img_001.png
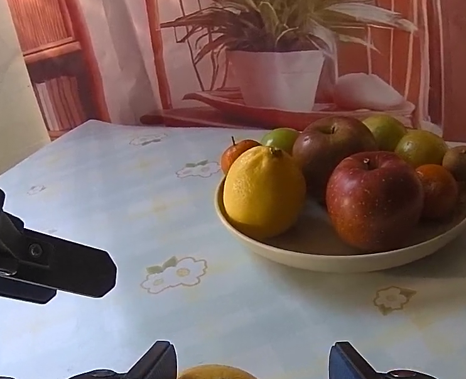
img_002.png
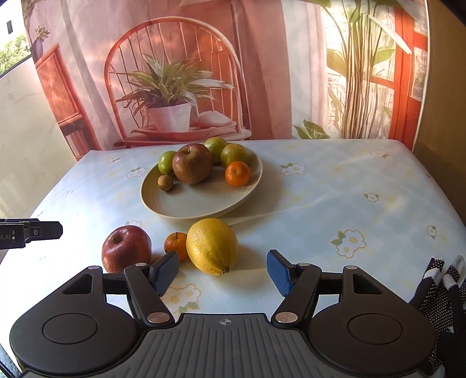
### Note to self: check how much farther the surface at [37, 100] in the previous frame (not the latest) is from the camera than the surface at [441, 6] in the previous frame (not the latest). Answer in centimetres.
40.8

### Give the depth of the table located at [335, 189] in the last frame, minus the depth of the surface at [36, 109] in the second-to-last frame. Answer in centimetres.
-63.3

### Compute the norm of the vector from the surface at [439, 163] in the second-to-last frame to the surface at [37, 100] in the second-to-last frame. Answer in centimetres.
79.7

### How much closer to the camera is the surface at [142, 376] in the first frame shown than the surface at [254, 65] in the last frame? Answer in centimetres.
32.4

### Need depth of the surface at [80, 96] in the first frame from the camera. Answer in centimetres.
80.2

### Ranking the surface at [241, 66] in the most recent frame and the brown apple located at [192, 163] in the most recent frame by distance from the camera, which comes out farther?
surface at [241, 66] in the most recent frame

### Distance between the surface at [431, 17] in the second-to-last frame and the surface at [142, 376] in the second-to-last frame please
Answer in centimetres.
51.7

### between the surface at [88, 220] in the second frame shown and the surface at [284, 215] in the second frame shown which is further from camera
surface at [88, 220] in the second frame shown

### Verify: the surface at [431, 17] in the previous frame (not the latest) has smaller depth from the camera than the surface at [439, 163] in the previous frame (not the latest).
No

